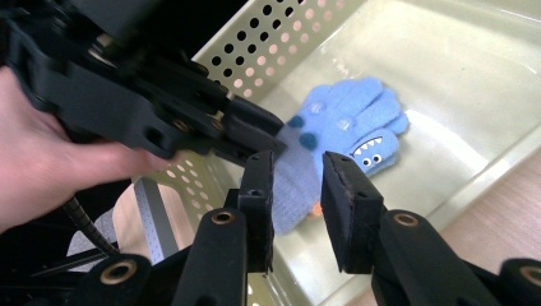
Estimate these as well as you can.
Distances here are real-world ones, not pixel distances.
| line length pixel (485, 75) to pixel (322, 83) | 122 mm |
| line length pixel (421, 231) to pixel (253, 142) | 111 mm |
| line length pixel (511, 221) to pixel (148, 219) | 213 mm |
| shallower of pixel (322, 83) and pixel (421, 231) | pixel (421, 231) |
| distance from camera to pixel (234, 42) | 234 mm |
| distance from camera to pixel (485, 75) | 189 mm |
| pixel (253, 142) depth from viewpoint | 161 mm |
